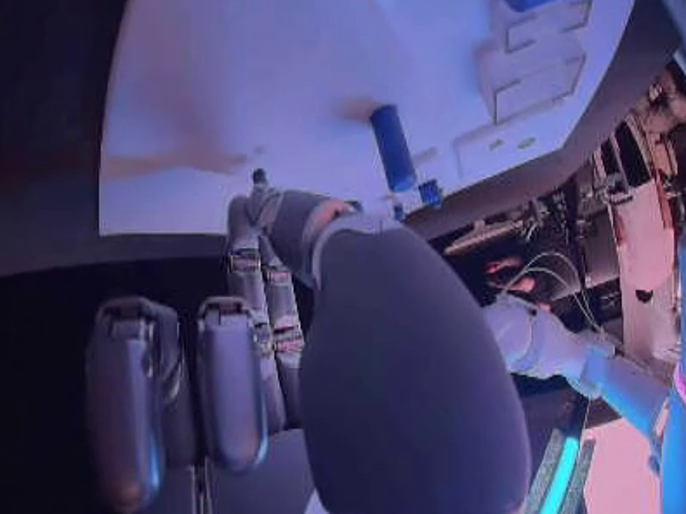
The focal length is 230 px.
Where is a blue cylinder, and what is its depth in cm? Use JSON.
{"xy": [398, 164], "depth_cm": 11.1}
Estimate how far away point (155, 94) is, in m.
0.07
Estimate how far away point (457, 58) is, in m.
0.09
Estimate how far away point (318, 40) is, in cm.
7.8
